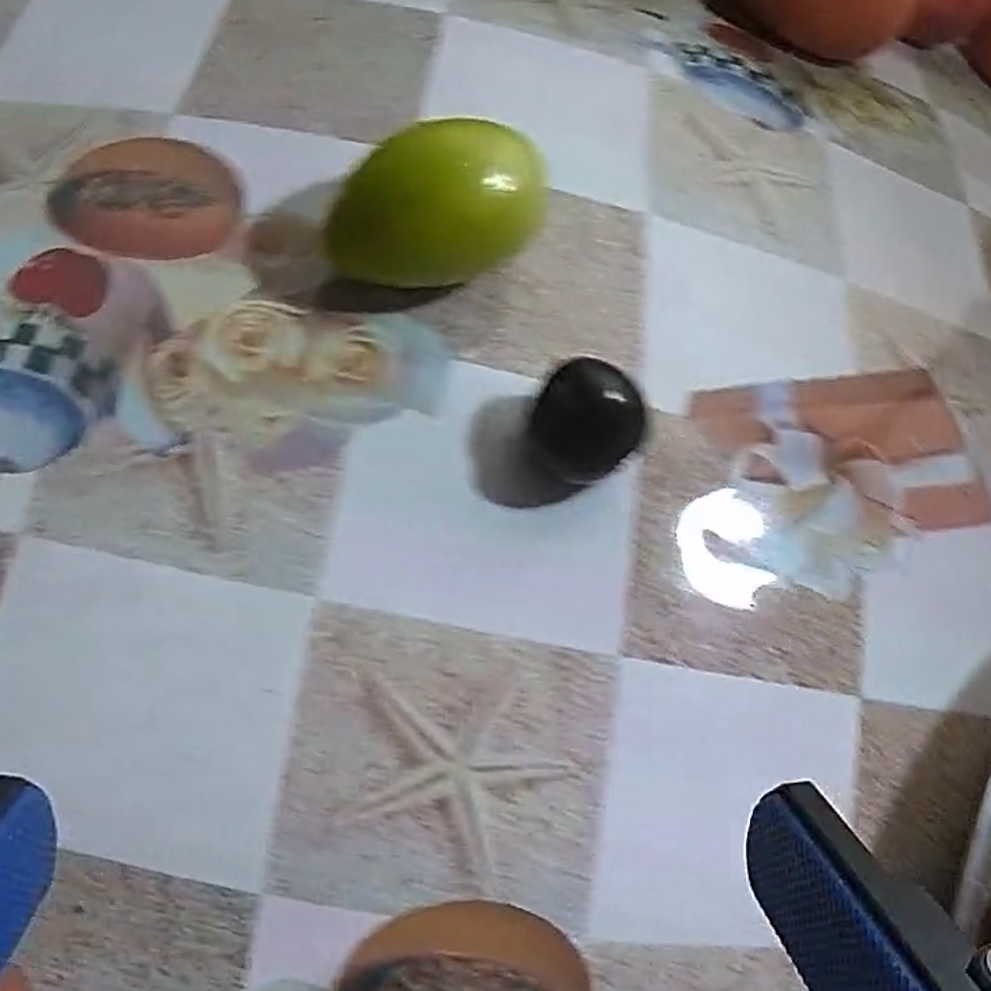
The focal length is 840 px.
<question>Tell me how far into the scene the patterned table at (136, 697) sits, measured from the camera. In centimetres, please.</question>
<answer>16.3 centimetres</answer>
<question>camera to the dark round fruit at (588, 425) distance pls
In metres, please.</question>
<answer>0.170 metres</answer>
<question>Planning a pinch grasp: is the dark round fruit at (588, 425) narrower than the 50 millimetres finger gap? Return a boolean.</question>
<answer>true</answer>
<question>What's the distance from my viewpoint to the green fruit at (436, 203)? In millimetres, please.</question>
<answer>170 millimetres</answer>
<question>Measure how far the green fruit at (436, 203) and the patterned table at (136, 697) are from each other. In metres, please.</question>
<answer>0.122 metres</answer>
